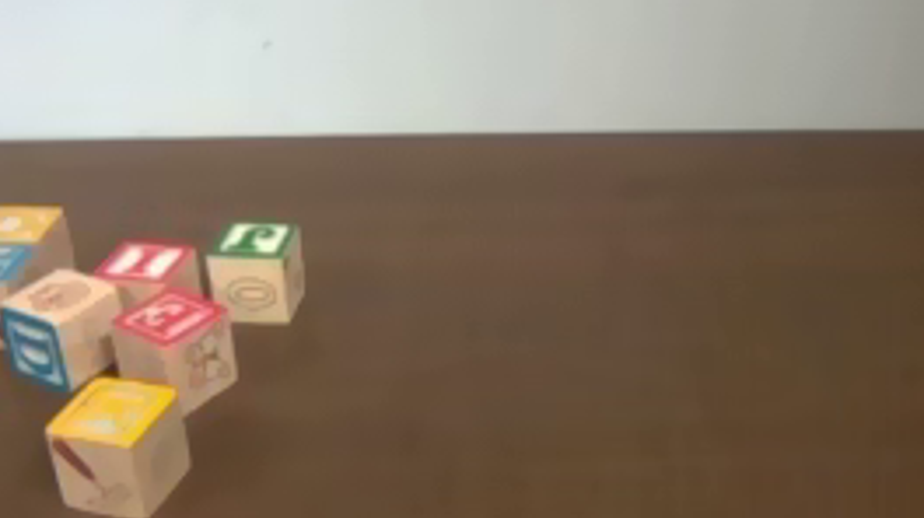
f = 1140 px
**Teleop here, how wide is the yellow-faced cube near (117, 432) so I can set the jaws (centimeters)?**
4.1

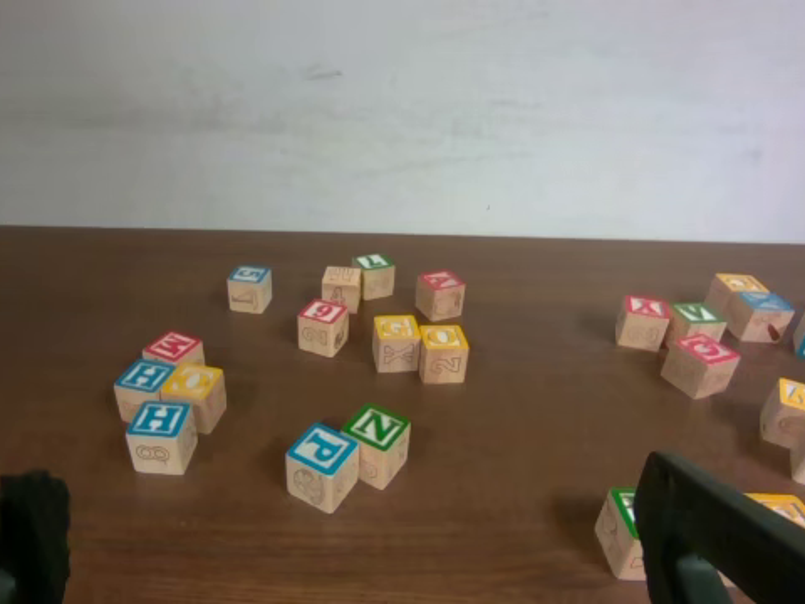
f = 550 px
**Teleop here, how wide is the blue-faced cube near (324, 453) so I can set the jaws (centimeters)?**
4.0

